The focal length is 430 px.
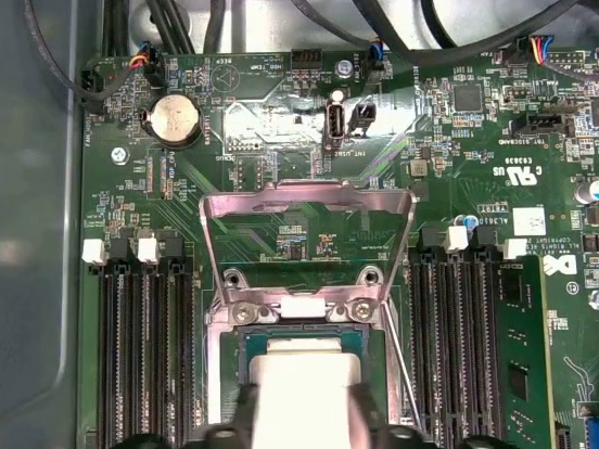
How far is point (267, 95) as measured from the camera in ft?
0.60

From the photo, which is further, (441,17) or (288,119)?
(441,17)

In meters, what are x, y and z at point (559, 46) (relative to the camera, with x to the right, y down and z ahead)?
(0.119, -0.082, 0.200)

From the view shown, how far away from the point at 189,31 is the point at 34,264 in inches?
4.92

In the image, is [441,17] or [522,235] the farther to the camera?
[441,17]

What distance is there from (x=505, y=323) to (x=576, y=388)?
45 millimetres

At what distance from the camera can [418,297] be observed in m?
0.17

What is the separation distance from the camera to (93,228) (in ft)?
0.57

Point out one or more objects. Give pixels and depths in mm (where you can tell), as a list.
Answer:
- socket [243, 349]: 167 mm
- board [476, 174]: 182 mm
- bracket [303, 189]
- cpu [303, 407]: 161 mm

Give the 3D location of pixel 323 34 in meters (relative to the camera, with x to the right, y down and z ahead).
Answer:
(0.011, -0.088, 0.199)

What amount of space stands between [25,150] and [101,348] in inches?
3.16

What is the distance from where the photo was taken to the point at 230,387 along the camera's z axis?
169 millimetres

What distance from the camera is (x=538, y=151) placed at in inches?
7.25

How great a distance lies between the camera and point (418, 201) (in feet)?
0.59

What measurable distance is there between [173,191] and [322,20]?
0.289 ft

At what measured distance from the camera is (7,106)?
0.429 ft

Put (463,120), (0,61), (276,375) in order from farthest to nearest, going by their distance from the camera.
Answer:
(463,120) > (276,375) > (0,61)

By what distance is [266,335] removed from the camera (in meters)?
0.17
